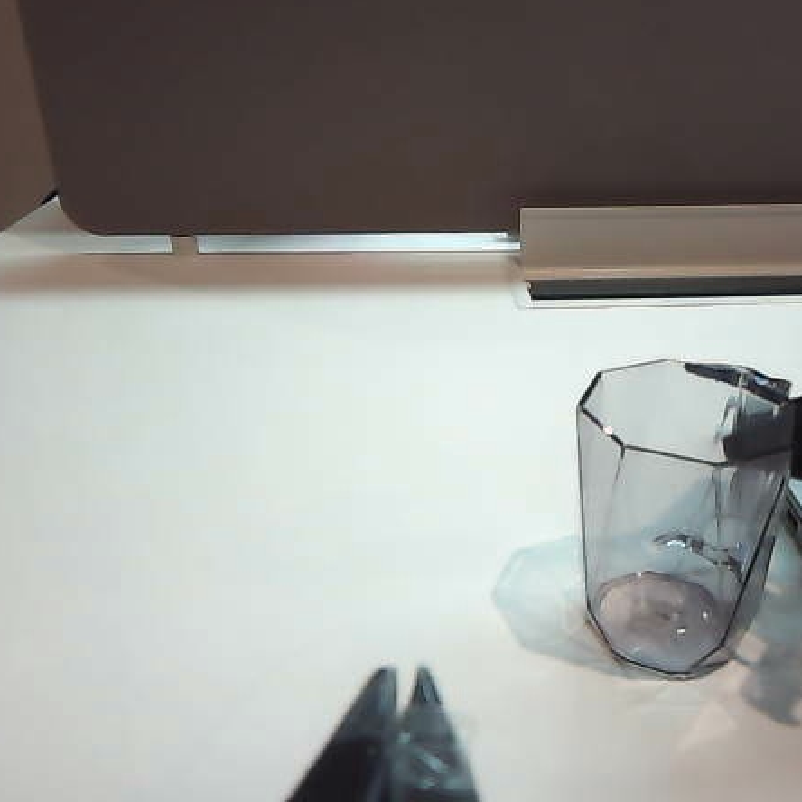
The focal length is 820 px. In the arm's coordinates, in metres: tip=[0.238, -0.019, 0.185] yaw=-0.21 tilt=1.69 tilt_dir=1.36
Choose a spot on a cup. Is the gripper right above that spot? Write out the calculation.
Cup: pixel (687, 441)
Spot straight below the gripper: below the image
Gap right in the image: about 0.089 m
Gap up in the image: about 0.224 m
Image right, in the arm's axes = (cos(yaw), sin(yaw)) = (cos(-0.21), sin(-0.21)) = (0.978, -0.208)
Image up, in the arm's axes = (-sin(yaw), cos(yaw)) = (0.208, 0.978)
Move = gap right * image right + gap up * image up = 0.089 * (0.978, -0.208) + 0.224 * (0.208, 0.978) = (0.134, 0.201) m
New position = tip + move = (0.238, -0.019) + (0.134, 0.201) = (0.372, 0.182) m
Distance to move = sqrt(0.134^2 + 0.201^2) = 0.242 m
Lined up (within 0.02 m)? 0.242 >= 0.02, so no
